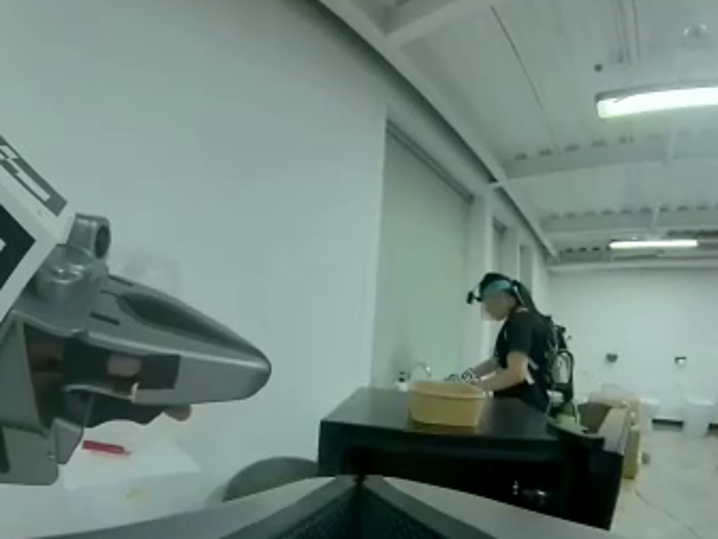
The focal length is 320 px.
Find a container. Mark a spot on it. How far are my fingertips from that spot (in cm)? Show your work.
Where the fingertips would meet: pixel (352, 464), depth ≈ 10.7 cm
Container: pixel (432, 403), depth ≈ 45.5 cm
Ahead = object depth - fingertip depth = 45.5 - 10.7 = 34.8 cm
Right of the fingertips ≈ 9.4 cm
Down from the fingertips ≈ 7.9 cm
Distance = √(ahead² + right² + down²) = √(34.8² + 9.4² + 7.9²) = 36.9 cm
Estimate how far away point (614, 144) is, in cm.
213.0
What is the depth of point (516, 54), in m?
1.521
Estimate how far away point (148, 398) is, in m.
0.147
